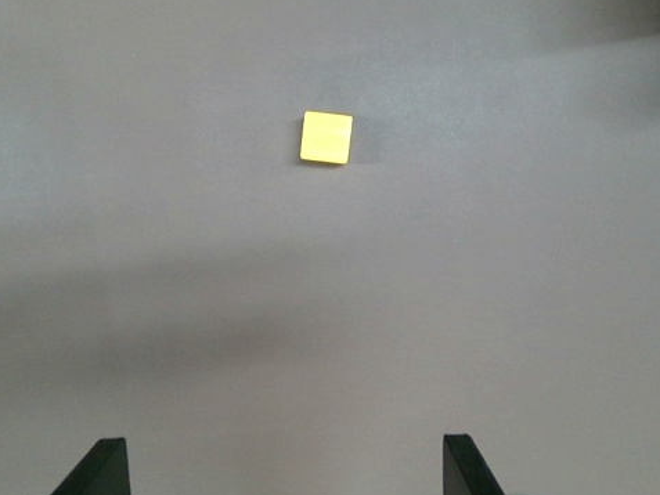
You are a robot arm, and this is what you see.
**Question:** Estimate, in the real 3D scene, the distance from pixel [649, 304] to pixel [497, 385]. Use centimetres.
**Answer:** Looks like 20.1 cm.

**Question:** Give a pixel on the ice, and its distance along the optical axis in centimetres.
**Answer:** I don't see the ice anywhere in the frame.

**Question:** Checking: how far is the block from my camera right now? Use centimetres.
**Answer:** Its depth is about 56.3 cm.

